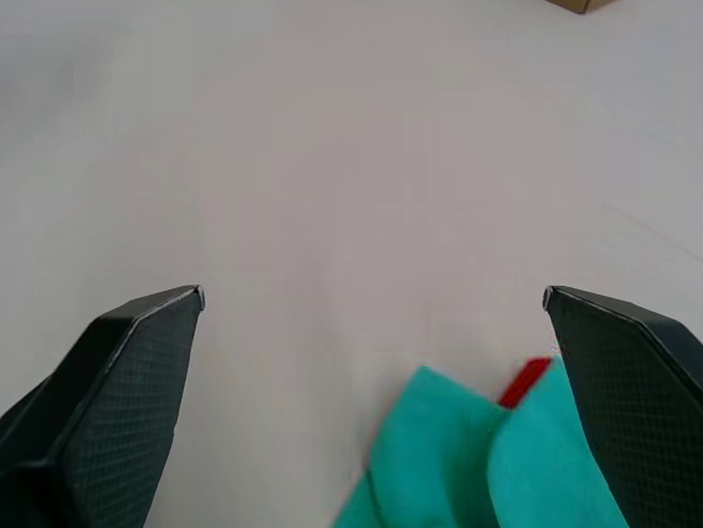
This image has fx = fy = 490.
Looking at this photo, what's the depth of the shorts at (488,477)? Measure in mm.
That's 145mm.
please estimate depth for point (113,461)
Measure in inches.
Close to 2.5in.
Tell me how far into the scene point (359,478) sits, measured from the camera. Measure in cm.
I'd estimate 16.4cm.
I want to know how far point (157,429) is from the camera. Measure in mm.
78mm.
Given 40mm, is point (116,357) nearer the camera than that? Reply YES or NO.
NO
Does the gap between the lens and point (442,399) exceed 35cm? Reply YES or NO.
NO
